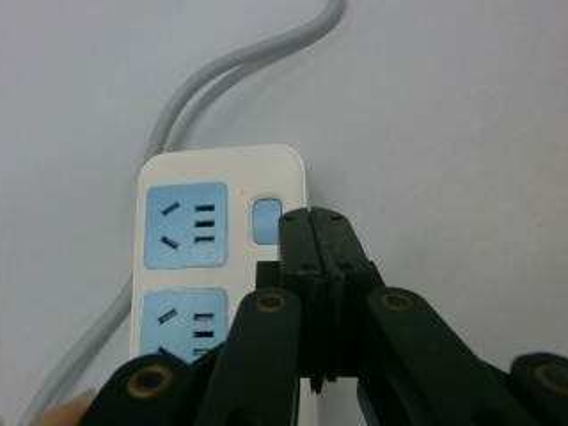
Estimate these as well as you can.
viewer distance to point x=347, y=57: 19.8 cm
viewer distance to the white power strip at x=222, y=231: 15.3 cm
viewer distance to point x=373, y=325: 6.8 cm
viewer distance to point x=496, y=87: 18.6 cm
viewer distance to point x=453, y=222: 17.3 cm
